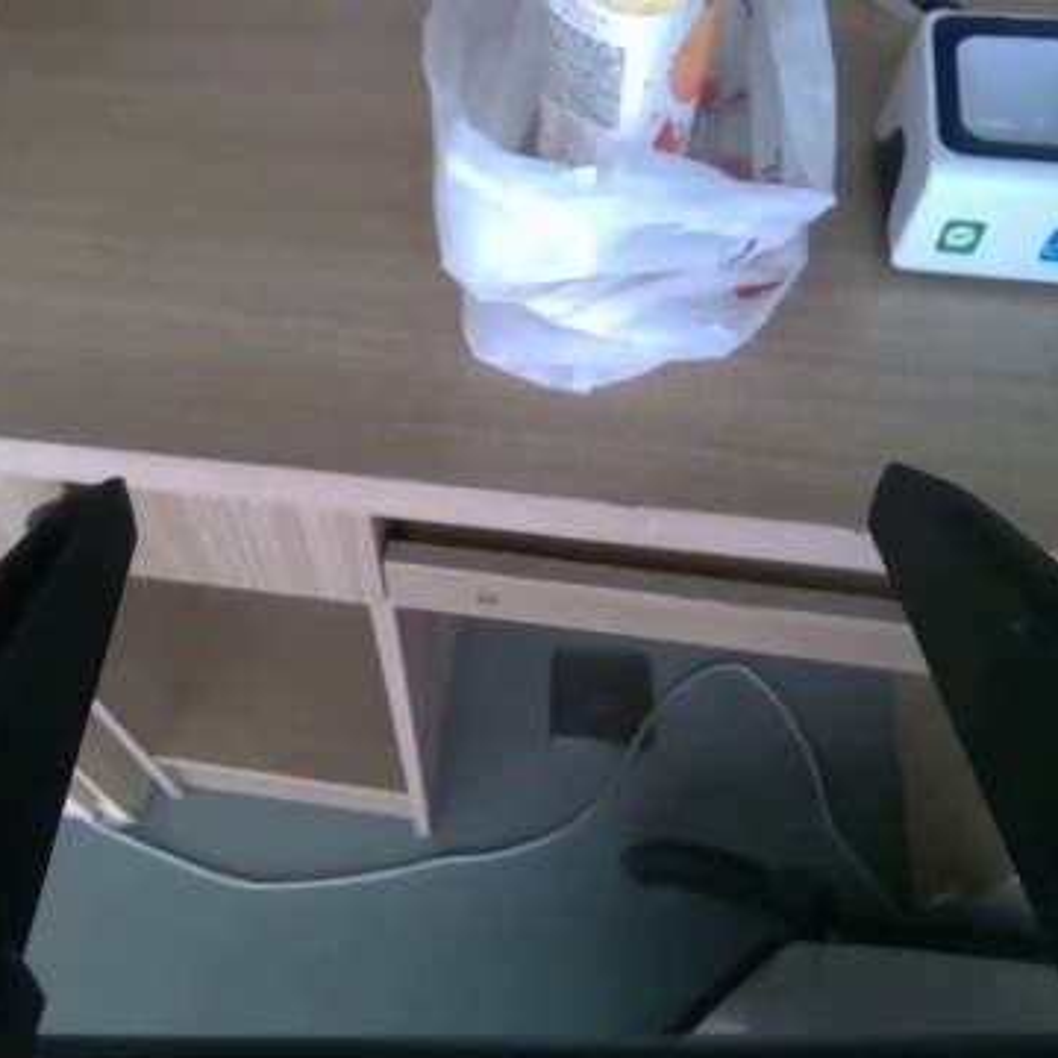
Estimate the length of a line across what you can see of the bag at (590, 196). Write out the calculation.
True size ≈ 15.8 cm
Endpoints: (436, 196), (833, 196)
Size in pixels = 833 - 436 = 397 px
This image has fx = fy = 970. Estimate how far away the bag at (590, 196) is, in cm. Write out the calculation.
Depth = focal length * true size / size in pixels = 970 * 15.8 / 397 = 38.6 cm
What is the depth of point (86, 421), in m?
0.42
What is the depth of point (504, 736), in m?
1.06
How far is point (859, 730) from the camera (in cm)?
104.2
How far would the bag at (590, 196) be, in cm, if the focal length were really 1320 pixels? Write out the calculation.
Depth = focal length * true size / size in pixels = 1320 * 15.8 / 397 = 52.5 cm
